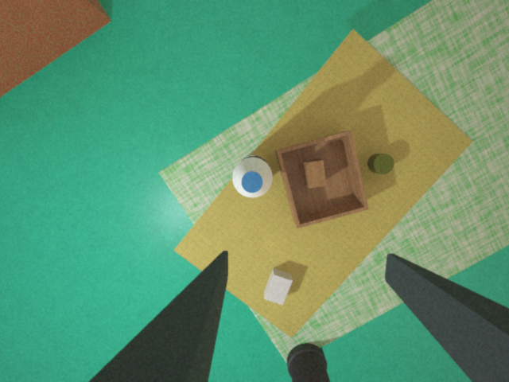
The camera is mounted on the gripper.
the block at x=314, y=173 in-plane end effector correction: Right 8.8 centimetres, up 0.2 centimetres.
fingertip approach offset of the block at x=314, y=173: 40.1 centimetres.
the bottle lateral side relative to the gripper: Left.
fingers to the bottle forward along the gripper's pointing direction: 26.6 centimetres.
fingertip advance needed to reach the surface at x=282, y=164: 39.7 centimetres.
